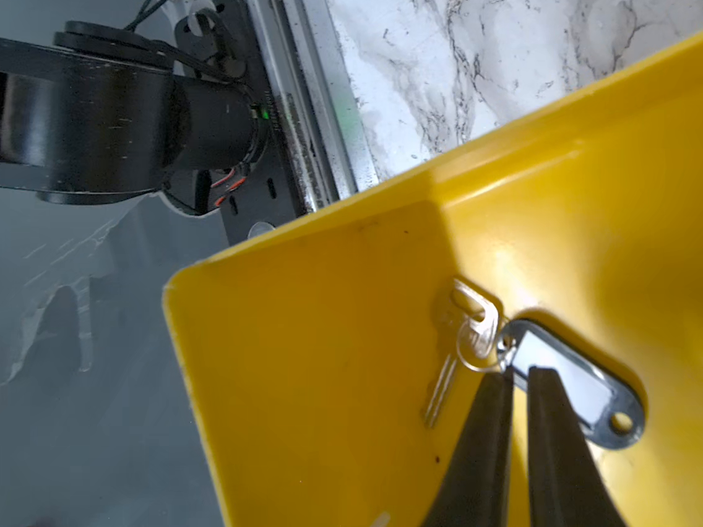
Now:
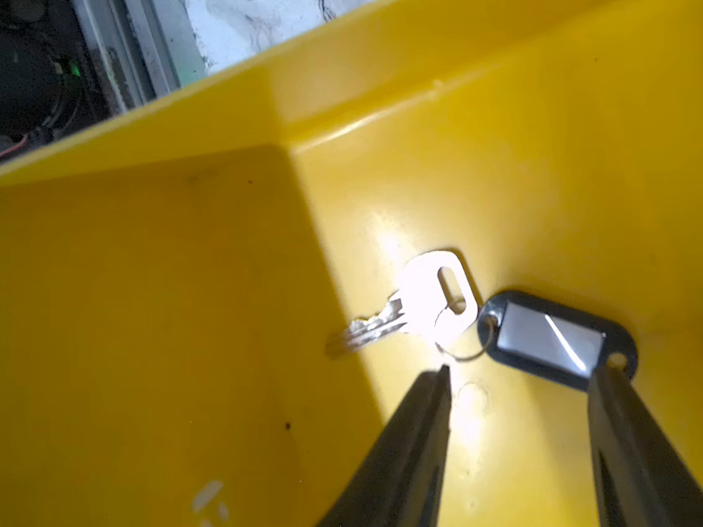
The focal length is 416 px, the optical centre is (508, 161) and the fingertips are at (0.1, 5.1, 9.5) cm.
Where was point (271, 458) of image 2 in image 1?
[428, 495]
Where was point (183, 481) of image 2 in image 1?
[359, 509]
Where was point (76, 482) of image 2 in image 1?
[291, 510]
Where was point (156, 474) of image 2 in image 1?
[344, 505]
